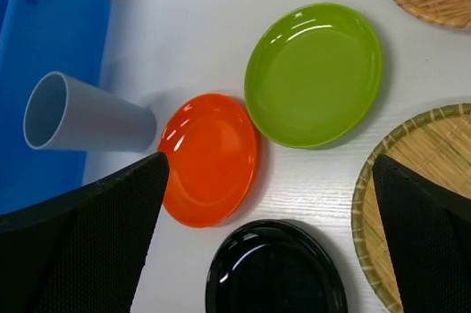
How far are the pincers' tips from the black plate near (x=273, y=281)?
Right now, the black plate near (x=273, y=281) is 8.8in from the gripper tips.
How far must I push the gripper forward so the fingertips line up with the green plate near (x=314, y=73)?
Along the tool axis, the green plate near (x=314, y=73) sits beyond the tool tip by 7.2in.
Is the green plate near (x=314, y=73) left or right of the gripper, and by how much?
Relative to the jaws, the side-to-side position of the green plate near (x=314, y=73) is 1.4in to the right.
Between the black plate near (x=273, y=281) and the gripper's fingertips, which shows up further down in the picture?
In the picture, the black plate near (x=273, y=281) appears further down.
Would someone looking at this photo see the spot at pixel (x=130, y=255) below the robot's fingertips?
Yes.
